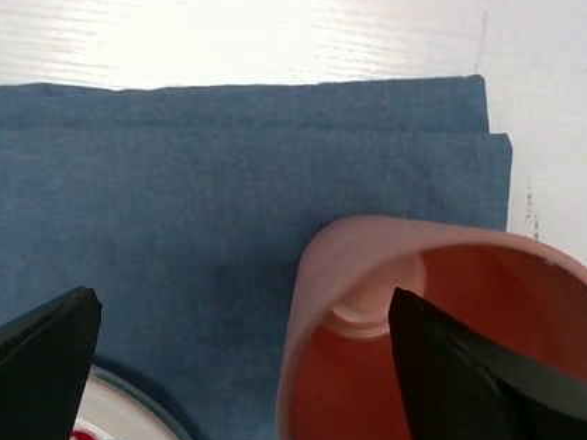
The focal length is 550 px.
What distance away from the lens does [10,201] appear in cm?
23.4

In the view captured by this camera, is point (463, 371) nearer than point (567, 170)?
Yes

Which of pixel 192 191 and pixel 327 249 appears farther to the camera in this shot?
pixel 192 191

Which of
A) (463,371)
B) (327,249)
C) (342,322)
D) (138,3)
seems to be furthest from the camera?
(342,322)

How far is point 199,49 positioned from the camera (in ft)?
0.768

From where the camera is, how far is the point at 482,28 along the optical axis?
0.242 m

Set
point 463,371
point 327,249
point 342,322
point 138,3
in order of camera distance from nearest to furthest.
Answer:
point 463,371
point 327,249
point 138,3
point 342,322

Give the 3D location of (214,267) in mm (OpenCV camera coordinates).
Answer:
(-35, 21, 245)

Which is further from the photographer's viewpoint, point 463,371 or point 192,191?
point 192,191

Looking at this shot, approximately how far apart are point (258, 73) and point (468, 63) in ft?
0.298

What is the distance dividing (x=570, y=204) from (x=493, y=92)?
0.063m

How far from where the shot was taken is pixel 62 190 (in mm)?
235

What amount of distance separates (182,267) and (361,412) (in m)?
0.100

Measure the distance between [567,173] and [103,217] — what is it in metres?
0.208

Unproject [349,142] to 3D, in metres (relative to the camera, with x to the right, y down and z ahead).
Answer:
(0.024, -0.033, 0.242)

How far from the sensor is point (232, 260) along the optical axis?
245mm

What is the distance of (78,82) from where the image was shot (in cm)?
23.2

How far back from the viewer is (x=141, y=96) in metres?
0.233

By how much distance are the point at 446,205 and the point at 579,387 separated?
169 mm

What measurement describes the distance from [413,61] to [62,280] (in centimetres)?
18.1

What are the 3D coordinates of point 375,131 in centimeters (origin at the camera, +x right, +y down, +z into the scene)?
(3.5, -3.8, 24.2)

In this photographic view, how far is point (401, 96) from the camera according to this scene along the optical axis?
9.51 inches

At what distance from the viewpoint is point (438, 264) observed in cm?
24.0
